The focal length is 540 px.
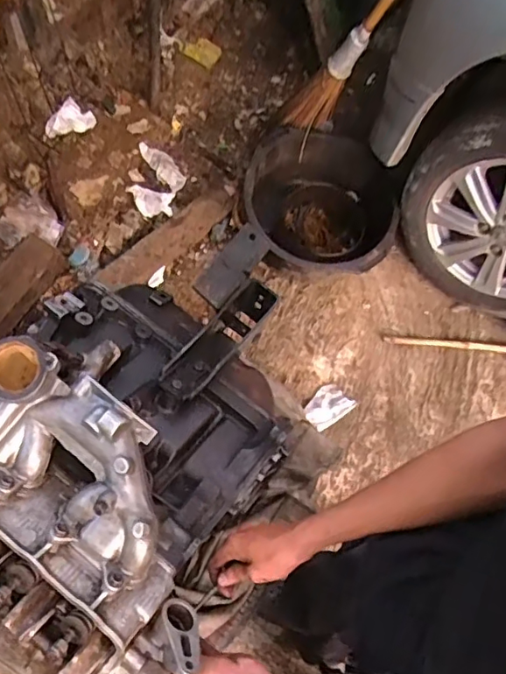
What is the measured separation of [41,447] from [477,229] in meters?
1.28

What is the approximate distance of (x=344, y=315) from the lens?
161.0 cm

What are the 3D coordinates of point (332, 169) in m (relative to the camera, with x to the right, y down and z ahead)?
(0.221, -0.462, 1.684)

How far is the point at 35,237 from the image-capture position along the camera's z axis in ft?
4.63

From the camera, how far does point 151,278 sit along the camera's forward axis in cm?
155.0

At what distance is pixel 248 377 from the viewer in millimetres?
769

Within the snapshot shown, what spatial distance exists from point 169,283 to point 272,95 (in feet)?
2.50

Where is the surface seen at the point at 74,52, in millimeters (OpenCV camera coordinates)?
(-484, -732, 1535)

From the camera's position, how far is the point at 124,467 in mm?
483

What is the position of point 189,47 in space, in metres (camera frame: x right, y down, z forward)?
(-0.213, -0.884, 1.851)

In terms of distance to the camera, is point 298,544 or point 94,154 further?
point 94,154

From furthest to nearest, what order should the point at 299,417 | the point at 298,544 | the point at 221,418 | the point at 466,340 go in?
the point at 466,340
the point at 299,417
the point at 221,418
the point at 298,544

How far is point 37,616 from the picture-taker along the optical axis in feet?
1.56

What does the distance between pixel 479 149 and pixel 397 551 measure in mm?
1095

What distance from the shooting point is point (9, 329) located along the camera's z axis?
1427mm

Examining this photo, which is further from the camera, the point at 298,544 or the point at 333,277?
the point at 333,277

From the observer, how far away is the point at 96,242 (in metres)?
1.55

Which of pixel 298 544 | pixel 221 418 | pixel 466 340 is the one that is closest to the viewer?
pixel 298 544

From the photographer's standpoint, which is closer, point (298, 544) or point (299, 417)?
point (298, 544)

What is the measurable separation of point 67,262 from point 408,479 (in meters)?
1.24

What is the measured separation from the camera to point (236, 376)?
0.74 meters

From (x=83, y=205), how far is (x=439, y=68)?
95.4 cm

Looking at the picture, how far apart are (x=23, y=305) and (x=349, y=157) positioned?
1.00m
